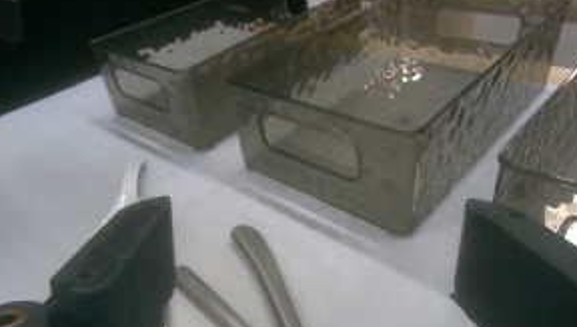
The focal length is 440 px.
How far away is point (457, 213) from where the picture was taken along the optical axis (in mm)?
288

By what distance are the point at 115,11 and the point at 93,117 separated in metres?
0.304

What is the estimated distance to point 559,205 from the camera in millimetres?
191

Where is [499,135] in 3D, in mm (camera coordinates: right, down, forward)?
(168, -22, 353)

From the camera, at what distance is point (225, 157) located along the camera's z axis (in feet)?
1.235

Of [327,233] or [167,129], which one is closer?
[327,233]

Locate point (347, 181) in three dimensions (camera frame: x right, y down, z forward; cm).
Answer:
(3.7, 1.2, 27.9)

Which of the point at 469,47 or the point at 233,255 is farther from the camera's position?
the point at 469,47

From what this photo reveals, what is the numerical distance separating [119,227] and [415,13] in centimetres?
45.8

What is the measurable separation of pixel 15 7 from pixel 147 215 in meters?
0.251

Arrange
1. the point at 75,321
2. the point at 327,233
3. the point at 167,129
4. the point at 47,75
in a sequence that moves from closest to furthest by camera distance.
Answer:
1. the point at 75,321
2. the point at 327,233
3. the point at 167,129
4. the point at 47,75

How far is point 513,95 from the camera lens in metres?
0.342

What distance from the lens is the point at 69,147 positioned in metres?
0.417

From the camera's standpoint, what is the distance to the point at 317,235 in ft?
0.934

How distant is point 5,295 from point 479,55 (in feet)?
1.505

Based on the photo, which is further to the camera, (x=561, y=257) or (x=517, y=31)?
(x=517, y=31)

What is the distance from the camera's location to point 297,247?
10.91 inches

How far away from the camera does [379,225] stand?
11.06 inches

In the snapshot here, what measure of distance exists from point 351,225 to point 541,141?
122 mm

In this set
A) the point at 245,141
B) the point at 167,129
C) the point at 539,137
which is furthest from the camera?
the point at 167,129

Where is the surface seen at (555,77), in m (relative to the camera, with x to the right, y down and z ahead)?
(0.257, -0.082, 0.431)

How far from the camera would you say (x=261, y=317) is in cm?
23.5

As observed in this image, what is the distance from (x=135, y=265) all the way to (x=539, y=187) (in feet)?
0.599
